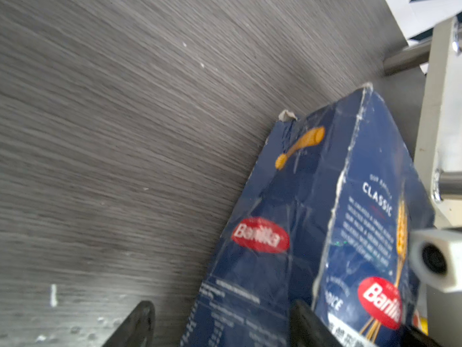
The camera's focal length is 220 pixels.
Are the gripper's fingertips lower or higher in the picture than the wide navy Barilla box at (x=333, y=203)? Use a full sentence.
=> The gripper's fingertips are lower in the picture.
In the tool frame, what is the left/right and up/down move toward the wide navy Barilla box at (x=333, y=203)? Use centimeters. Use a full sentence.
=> The alignment correction needed for the wide navy Barilla box at (x=333, y=203) in the tool frame is 5.4 centimeters right and 3.6 centimeters up.
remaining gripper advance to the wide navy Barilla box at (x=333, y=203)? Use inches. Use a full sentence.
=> For the fingertips to be even with the wide navy Barilla box at (x=333, y=203), the arm must advance 1.1 inches.
